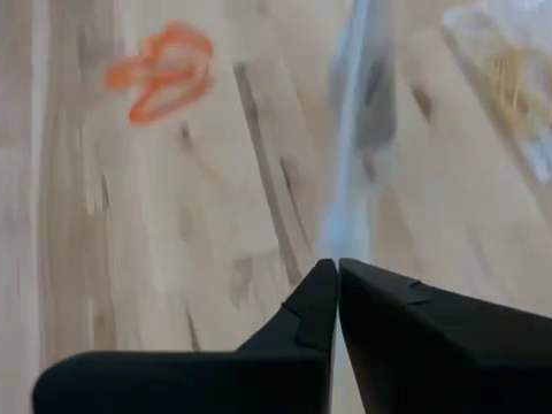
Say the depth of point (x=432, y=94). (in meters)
Roughly 0.281 m from the viewpoint.
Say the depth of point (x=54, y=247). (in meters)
Roughly 0.279 m from the viewpoint.
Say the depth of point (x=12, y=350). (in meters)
Roughly 0.256 m from the viewpoint.
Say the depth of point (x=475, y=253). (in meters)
Roughly 0.234 m from the viewpoint.
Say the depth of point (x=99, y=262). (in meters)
Roughly 0.270 m from the viewpoint.
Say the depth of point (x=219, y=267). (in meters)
Roughly 0.256 m from the viewpoint.
